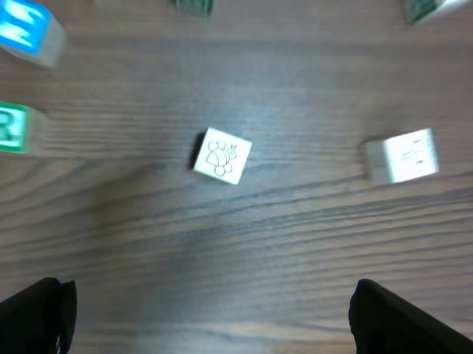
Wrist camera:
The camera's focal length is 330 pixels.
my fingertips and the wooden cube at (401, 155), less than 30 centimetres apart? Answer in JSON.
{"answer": true}
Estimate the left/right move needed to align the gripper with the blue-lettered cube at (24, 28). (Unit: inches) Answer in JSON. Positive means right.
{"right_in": -4.2}
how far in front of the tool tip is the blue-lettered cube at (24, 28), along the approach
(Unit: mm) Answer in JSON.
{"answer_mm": 151}
